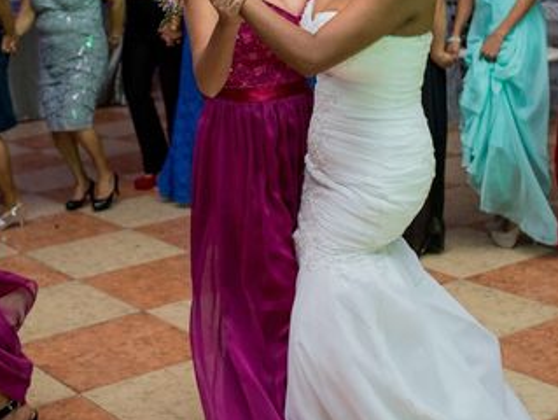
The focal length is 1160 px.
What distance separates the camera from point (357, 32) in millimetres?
2371

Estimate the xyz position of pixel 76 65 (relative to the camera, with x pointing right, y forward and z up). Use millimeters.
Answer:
(-1033, 5836, 734)

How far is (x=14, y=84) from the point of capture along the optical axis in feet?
28.0

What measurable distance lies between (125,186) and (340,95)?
398 centimetres

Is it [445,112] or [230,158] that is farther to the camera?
[445,112]

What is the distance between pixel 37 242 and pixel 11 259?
0.93ft

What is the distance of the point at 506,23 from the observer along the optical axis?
4763 millimetres

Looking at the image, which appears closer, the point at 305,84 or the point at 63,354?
the point at 305,84

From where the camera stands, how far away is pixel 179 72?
6.16m

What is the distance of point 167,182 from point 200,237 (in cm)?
324

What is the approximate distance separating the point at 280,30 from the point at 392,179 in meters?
0.44

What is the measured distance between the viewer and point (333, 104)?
2.57 m

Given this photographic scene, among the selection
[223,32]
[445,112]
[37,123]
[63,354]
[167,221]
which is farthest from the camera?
[37,123]

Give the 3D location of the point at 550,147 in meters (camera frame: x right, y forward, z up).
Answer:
(1.57, 6.75, 0.36)

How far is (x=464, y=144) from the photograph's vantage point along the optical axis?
4.93 m

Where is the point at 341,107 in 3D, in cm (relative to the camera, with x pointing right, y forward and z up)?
(14, 255, 23)

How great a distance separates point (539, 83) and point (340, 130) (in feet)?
8.36

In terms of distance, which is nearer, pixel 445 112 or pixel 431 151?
pixel 431 151

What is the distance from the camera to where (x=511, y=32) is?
4.83m

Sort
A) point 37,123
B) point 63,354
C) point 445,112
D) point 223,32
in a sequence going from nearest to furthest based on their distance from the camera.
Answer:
1. point 223,32
2. point 63,354
3. point 445,112
4. point 37,123

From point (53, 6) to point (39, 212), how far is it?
1.06m

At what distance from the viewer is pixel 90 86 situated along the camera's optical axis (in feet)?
19.3

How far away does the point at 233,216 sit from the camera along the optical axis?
2669 mm
